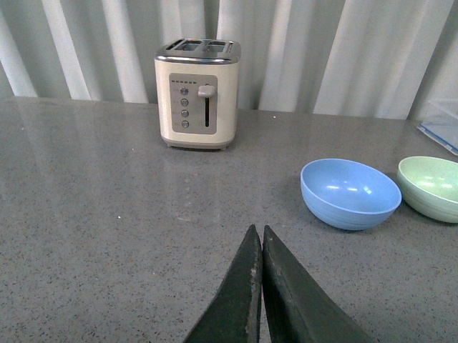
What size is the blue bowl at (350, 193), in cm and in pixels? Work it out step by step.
Actual span ≈ 12.7 cm
Opposite edges: (302, 194), (401, 194)
Span in pixels = 401 - 302 = 99 px
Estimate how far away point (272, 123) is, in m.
0.728
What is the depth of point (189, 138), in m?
0.544
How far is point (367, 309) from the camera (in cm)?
28.6
